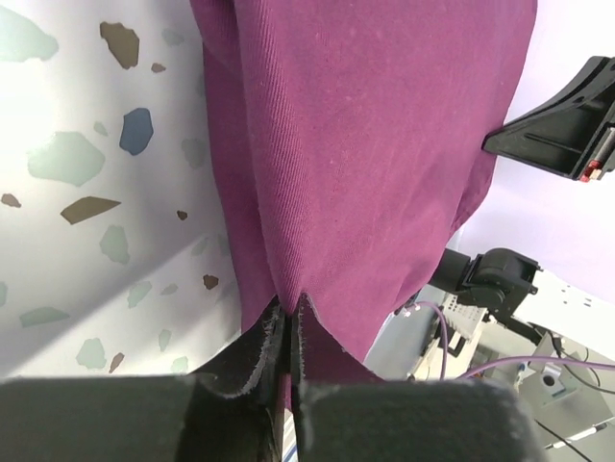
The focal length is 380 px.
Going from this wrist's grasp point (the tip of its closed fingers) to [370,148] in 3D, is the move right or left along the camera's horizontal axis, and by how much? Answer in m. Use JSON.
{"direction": "right", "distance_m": 0.031}

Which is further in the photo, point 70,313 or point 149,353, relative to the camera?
point 149,353

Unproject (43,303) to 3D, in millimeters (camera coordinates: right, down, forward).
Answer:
(-87, 22, 119)

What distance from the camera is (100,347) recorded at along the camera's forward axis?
0.143 m

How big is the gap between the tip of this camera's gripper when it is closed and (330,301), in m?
0.033

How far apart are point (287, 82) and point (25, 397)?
0.305 feet

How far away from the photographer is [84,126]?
110 millimetres

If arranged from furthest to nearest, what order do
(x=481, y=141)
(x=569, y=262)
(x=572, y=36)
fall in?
(x=569, y=262)
(x=572, y=36)
(x=481, y=141)

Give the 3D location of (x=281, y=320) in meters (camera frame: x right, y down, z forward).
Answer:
(-0.010, 0.026, 0.113)

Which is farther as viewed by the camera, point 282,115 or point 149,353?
point 149,353

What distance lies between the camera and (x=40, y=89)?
98mm

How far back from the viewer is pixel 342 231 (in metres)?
0.157

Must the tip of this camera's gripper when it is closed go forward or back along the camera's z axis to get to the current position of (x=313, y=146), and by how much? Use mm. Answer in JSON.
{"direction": "back", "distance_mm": 25}

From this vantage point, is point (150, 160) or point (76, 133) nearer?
point (76, 133)

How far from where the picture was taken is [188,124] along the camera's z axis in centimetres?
14.1

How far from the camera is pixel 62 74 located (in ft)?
0.330

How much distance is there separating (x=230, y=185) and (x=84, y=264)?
0.061 meters

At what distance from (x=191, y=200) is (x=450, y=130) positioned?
159 millimetres

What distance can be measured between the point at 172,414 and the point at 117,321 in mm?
133

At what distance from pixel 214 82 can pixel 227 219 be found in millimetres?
62

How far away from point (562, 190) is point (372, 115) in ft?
2.276

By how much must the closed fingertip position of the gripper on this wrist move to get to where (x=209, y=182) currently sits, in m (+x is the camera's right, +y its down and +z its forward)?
(-0.037, -0.046, 0.012)

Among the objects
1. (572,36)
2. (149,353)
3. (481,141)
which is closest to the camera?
(149,353)

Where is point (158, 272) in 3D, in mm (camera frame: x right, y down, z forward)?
(-64, 16, 154)

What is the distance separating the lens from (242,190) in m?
0.152

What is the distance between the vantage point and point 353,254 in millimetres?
175

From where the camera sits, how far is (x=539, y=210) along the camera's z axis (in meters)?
0.728
